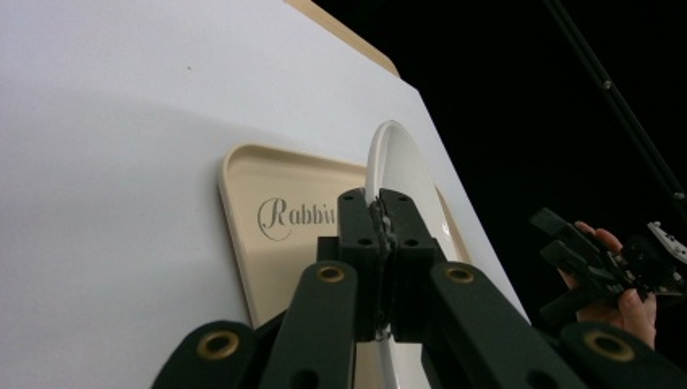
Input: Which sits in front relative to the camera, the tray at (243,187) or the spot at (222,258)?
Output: The spot at (222,258), it seems.
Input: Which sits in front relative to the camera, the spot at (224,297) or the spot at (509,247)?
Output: The spot at (224,297), it seems.
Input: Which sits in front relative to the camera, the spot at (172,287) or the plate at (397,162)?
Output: The spot at (172,287), it seems.
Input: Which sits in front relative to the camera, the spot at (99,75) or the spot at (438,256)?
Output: The spot at (438,256), it seems.
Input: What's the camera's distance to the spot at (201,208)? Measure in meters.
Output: The spot at (201,208) sits about 0.206 meters away.
